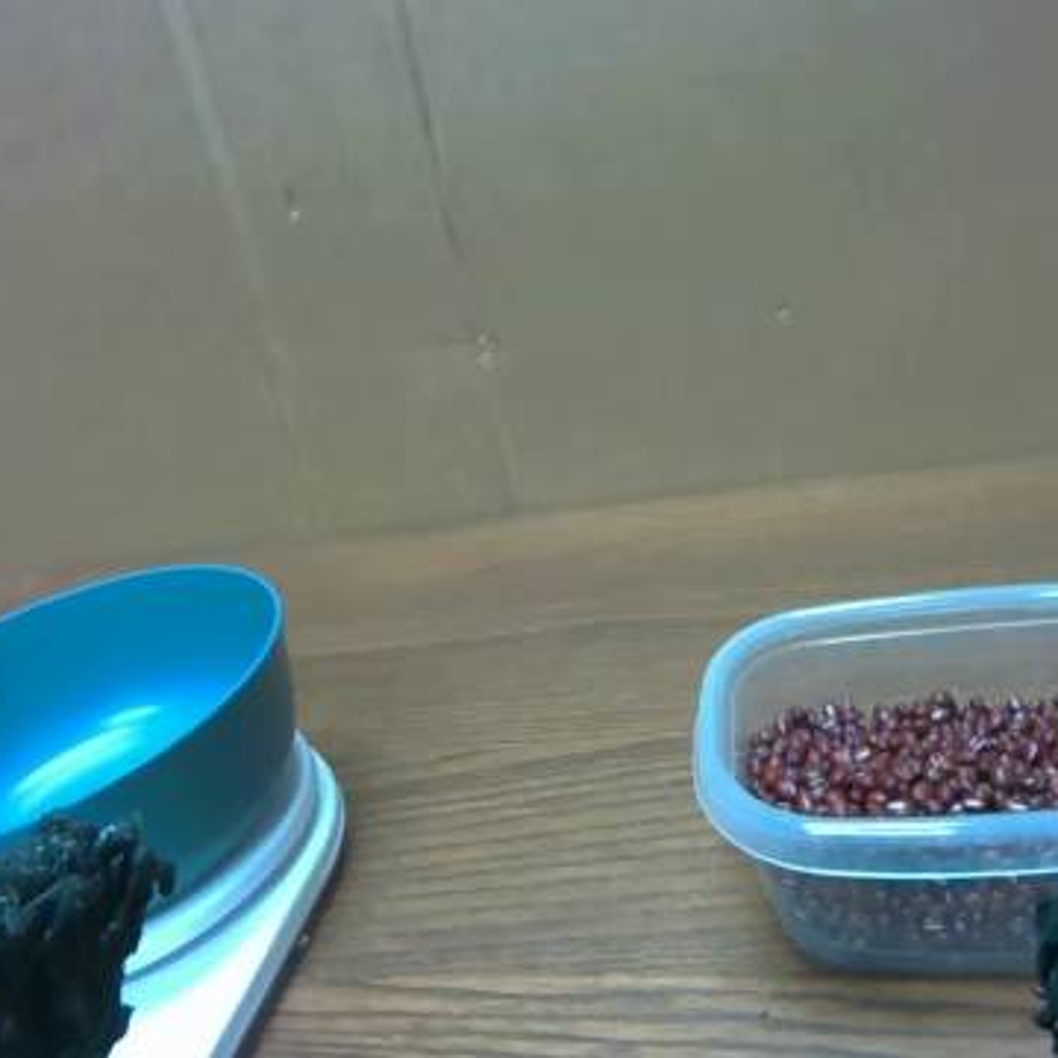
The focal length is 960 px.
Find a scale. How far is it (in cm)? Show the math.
Position in the image: (221, 938)
Endpoints: (193, 887), (292, 951)
Size in the image = sqrt((292 - 193)^2 + (951 - 887)^2) = 118 px
Actual size ≈ 4.0 cm
Distance = focal length * actual size / size in the image = 960 * 4.0 / 118 = 32.5 cm
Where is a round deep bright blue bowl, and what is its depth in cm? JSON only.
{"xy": [98, 709], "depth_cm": 40.9}
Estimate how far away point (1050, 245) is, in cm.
55.0
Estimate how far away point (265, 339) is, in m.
0.635
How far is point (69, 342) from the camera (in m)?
0.654
